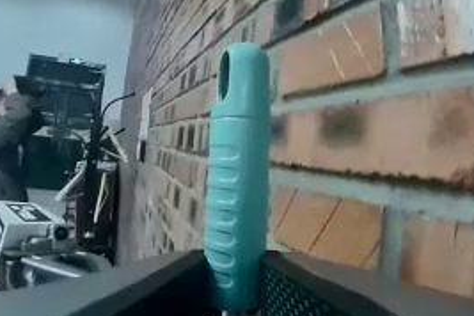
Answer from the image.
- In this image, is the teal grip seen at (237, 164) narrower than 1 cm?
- no
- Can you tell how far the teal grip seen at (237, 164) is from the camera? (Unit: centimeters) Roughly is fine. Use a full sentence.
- Seen from the camera, the teal grip seen at (237, 164) lies at a depth of 10 cm.
